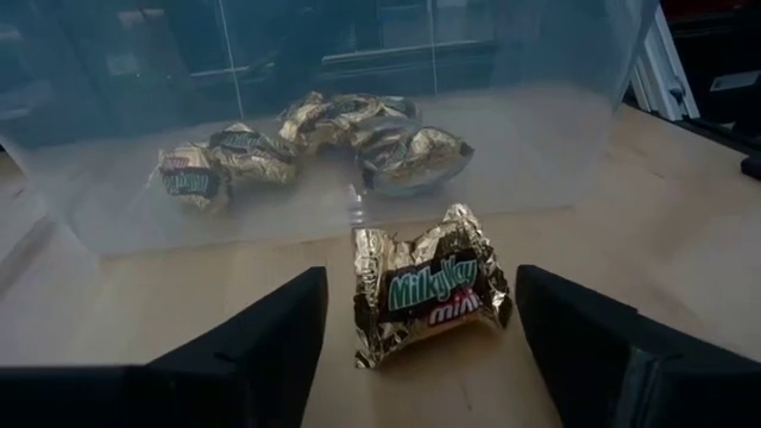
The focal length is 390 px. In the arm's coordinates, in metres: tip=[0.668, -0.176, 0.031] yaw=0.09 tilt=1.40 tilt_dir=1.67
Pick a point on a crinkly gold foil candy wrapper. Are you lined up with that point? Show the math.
Crinkly gold foil candy wrapper: pixel (432, 283)
Where the gripper would land if lowered straight down: (418, 284)
Error right in the image ~ 0.002 m
Error up in the image ~ -0.006 m
Image right, in the arm's axes = (cos(yaw), sin(yaw)) = (cos(0.09), sin(0.09)) = (0.996, 0.090)
Image up, in the arm's axes = (-sin(yaw), cos(yaw)) = (-0.090, 0.996)
Move = error right * image right + error up * image up = 0.002 * (0.996, 0.090) + (-0.006) * (-0.090, 0.996) = (0.003, -0.006) m
Target = tip + move = (0.668, -0.176) + (0.003, -0.006) = (0.671, -0.182) m
Length of the move = sqrt(0.003**2 + (-0.006)**2) = 0.007 m
Lined up (within 0.02 m)? 0.007 < 0.02, so yes
